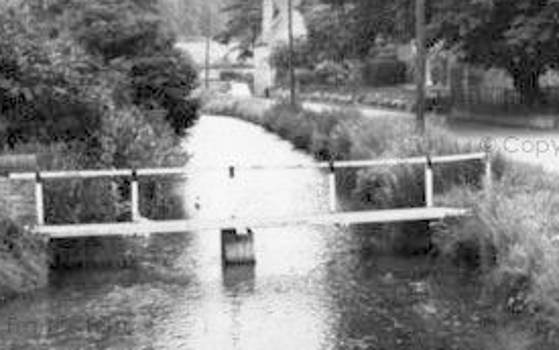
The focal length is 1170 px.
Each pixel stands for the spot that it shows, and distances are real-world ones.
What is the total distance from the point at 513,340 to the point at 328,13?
219 ft

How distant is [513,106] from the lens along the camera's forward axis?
44.3 meters

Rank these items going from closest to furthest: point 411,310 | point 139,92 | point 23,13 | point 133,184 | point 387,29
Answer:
1. point 411,310
2. point 133,184
3. point 23,13
4. point 139,92
5. point 387,29

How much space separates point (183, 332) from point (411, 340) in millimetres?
2869

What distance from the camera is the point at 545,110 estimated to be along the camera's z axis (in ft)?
141

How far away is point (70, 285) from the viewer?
1782cm

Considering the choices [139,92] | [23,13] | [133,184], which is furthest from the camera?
[139,92]

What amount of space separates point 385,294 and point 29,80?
26.0ft

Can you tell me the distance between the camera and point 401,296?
16409mm

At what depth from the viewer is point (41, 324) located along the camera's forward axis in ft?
49.8

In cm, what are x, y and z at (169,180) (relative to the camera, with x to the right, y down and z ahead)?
(-273, 12, 2933)

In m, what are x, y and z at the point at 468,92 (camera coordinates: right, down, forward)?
(8.30, -3.61, 50.88)

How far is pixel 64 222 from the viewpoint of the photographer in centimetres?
1943

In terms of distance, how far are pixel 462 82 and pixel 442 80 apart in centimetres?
1372

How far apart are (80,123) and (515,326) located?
10.4 metres

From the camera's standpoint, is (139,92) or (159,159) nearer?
(159,159)

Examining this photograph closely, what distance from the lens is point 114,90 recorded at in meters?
30.4

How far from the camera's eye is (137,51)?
36.1m

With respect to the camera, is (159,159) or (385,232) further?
(159,159)

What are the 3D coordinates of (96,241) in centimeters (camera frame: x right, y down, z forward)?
(-312, 113, 2019)

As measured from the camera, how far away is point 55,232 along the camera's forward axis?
714 inches

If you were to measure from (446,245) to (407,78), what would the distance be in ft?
182

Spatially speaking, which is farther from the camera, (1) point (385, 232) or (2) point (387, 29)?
(2) point (387, 29)
